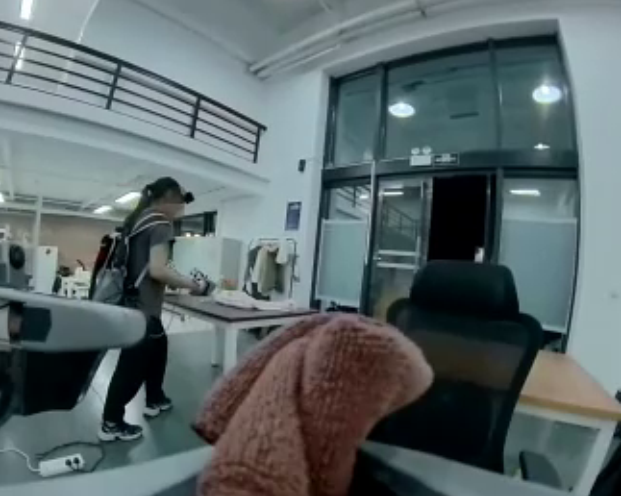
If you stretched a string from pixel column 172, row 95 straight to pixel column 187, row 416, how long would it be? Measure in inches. approx 163.5 in
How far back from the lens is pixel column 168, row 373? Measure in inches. It's about 91.2 in away.
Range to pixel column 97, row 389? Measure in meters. 1.779 m, roughly.
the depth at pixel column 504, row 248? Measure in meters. That's 3.016 m.
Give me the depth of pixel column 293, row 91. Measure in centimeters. Roughly 491.6 cm from the viewpoint.
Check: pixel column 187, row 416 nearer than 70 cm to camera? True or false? false
